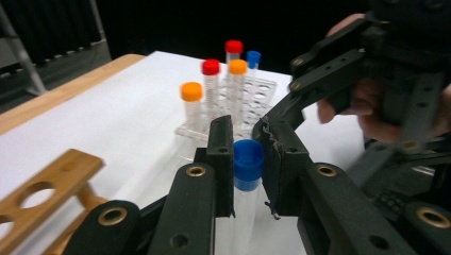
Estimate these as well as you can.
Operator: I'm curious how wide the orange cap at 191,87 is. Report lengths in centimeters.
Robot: 1.9 cm
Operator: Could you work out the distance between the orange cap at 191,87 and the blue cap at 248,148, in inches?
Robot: 5.5 in
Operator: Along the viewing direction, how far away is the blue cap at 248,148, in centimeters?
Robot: 9.5 cm
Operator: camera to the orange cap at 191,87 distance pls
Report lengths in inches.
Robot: 8.6 in
